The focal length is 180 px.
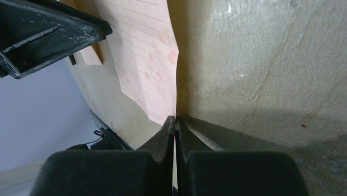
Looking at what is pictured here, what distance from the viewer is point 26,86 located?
0.658m

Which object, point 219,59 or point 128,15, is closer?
point 219,59

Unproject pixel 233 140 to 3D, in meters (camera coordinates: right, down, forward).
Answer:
(0.036, 0.025, 0.112)

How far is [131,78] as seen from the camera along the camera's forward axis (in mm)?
204

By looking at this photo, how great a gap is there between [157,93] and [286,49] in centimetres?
11.9

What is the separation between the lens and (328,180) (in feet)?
0.247

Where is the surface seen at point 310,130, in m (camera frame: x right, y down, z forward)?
(0.054, 0.012, 0.071)

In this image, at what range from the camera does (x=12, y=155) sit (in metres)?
0.674

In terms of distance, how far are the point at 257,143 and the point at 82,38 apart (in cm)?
16.0

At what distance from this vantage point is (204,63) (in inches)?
3.98

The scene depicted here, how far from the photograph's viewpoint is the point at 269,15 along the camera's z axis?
0.064m

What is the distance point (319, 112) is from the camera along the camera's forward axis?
0.216 ft

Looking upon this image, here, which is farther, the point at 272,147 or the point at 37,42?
the point at 37,42

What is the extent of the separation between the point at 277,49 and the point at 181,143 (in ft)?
0.212

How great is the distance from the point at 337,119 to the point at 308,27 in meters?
0.034

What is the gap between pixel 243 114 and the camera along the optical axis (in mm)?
96

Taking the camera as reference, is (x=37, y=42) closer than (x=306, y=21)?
No
